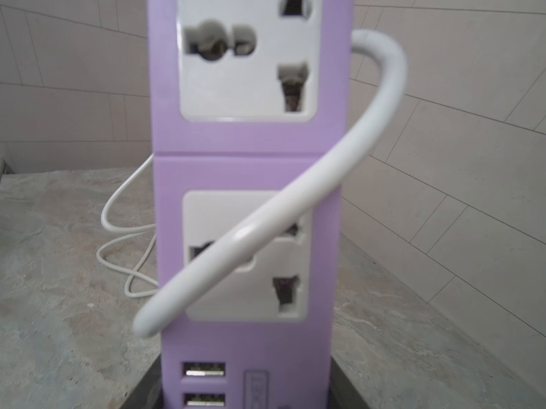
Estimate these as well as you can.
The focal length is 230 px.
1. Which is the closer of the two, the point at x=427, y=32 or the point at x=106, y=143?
the point at x=427, y=32
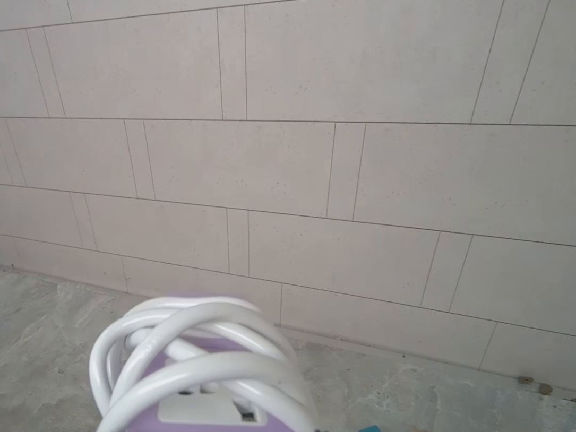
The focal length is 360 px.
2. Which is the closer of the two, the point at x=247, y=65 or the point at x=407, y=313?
the point at x=247, y=65
